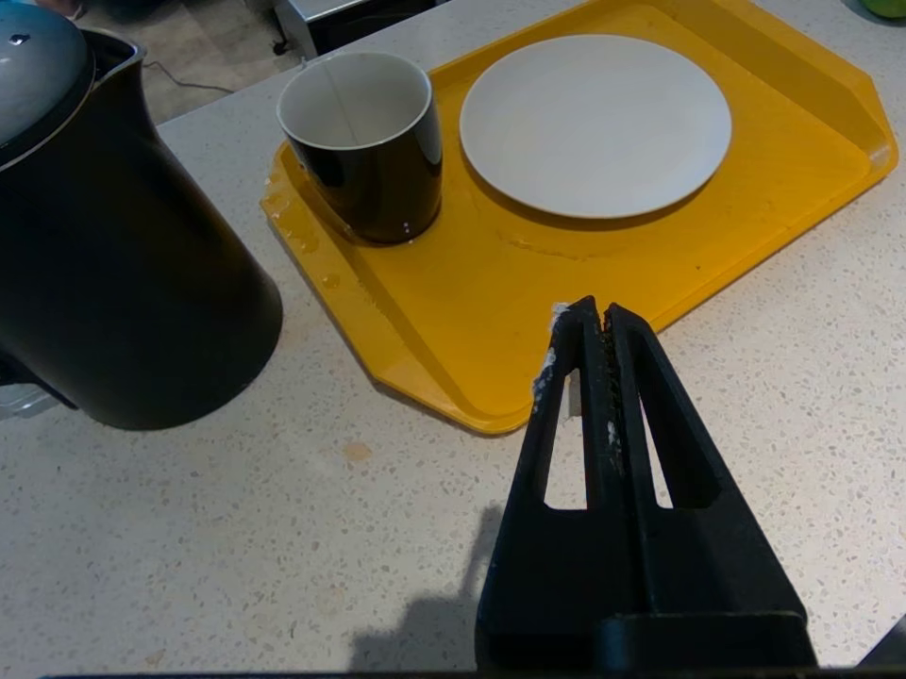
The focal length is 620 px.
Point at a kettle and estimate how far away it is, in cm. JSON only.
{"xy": [109, 295], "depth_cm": 28.2}
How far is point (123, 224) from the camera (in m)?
0.27
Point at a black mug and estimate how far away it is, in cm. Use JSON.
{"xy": [357, 114], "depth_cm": 40.4}
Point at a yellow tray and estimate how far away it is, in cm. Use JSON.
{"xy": [441, 300], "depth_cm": 40.1}
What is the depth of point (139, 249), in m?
0.28
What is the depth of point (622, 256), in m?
0.42
